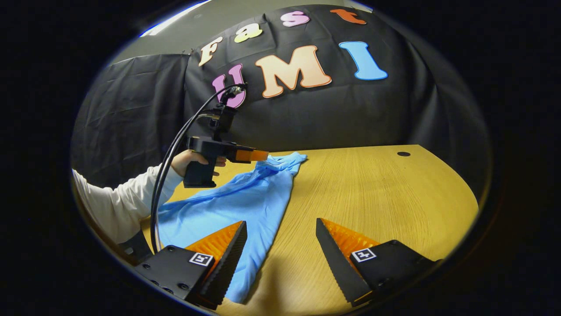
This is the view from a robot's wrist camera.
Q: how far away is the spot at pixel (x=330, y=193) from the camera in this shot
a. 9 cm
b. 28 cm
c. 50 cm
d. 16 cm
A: b.
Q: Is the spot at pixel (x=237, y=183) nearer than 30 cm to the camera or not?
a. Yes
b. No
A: b.
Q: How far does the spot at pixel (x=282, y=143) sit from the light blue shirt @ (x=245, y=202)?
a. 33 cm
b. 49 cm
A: b.
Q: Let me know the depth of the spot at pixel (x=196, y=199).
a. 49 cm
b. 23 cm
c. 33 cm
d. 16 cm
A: c.
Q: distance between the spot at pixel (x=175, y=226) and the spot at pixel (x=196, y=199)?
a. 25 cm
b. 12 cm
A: b.
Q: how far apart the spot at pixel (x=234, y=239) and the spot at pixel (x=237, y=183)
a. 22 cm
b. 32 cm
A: b.
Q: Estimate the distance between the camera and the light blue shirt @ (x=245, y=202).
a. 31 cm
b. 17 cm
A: a.
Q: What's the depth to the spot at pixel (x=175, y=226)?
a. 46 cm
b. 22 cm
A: b.
